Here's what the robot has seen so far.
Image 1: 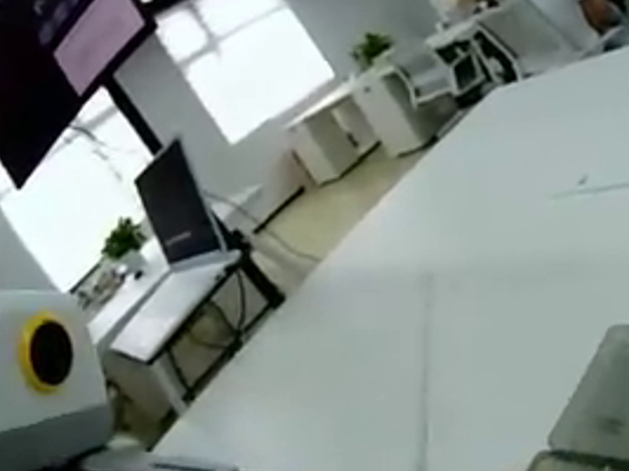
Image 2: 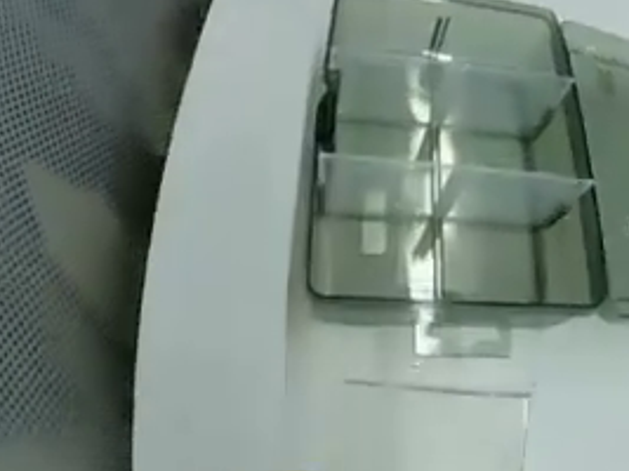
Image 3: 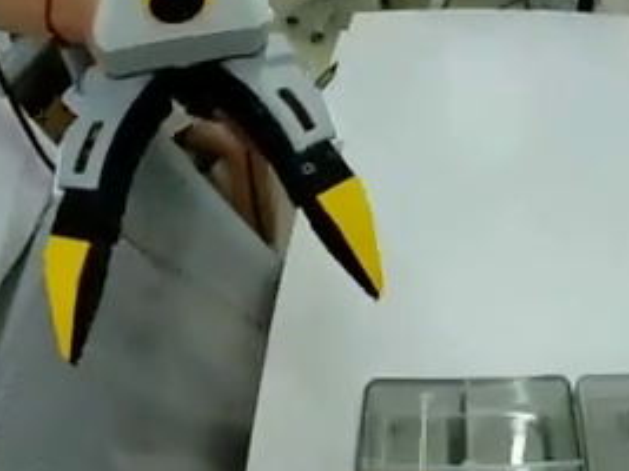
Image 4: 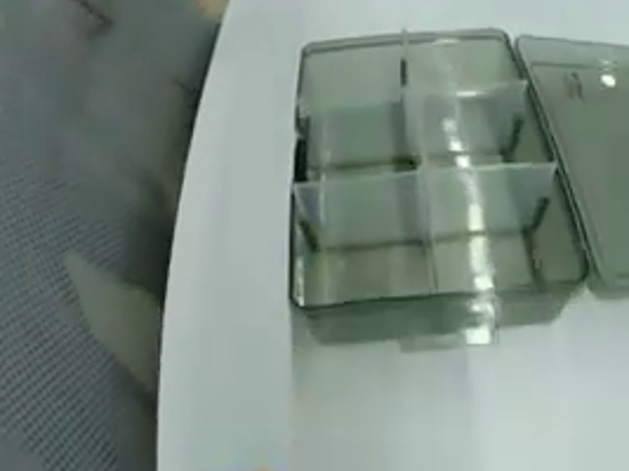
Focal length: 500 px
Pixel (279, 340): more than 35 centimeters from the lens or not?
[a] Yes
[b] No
b
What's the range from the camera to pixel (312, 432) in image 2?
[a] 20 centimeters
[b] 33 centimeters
a
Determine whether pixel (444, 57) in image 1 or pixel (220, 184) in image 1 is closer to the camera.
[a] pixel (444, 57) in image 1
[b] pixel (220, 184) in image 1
a
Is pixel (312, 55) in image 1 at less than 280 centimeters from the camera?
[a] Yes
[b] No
b
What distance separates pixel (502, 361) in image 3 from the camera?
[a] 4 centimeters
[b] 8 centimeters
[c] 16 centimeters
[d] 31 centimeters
d
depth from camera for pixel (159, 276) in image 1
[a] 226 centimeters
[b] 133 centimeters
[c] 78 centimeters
a
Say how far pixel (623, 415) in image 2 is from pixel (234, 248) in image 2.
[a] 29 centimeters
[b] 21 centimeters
b
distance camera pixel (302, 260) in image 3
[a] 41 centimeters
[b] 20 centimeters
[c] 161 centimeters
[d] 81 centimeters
a
